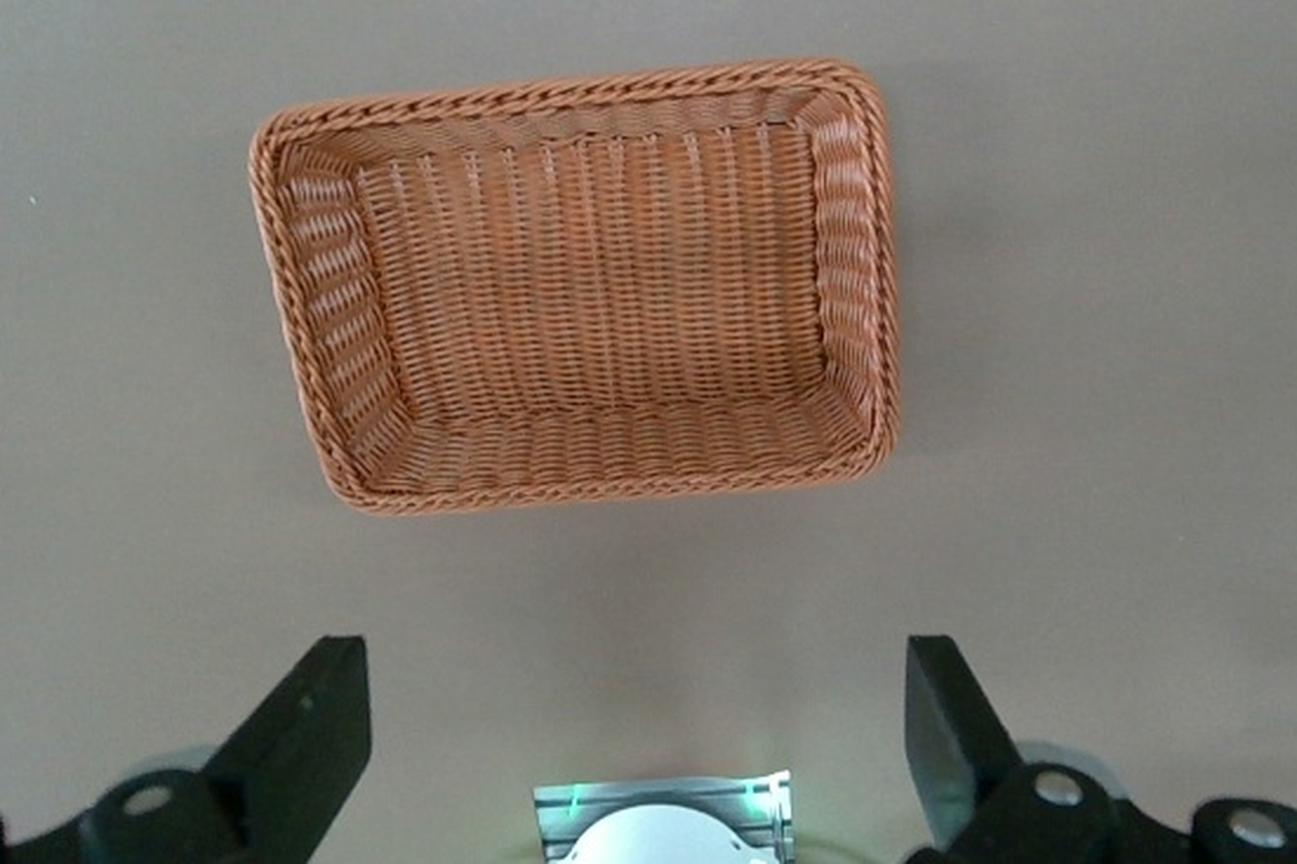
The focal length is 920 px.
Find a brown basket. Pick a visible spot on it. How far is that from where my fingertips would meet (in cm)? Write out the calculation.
Where the fingertips would meet: pixel (639, 656), depth ≈ 16.4 cm
Brown basket: pixel (582, 288), depth ≈ 56.5 cm
Forward = object depth - fingertip depth = 56.5 - 16.4 = 40.1 cm
Right of the fingertips ≈ -6.0 cm
Down from the fingertips ≈ -7.7 cm
Straight-line distance = √(forward² + right² + down²) = √(40.1² + (-6.0)² + (-7.7)²) = 41.3 cm
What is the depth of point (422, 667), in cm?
64.5
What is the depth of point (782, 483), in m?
0.53
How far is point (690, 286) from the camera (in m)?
0.56
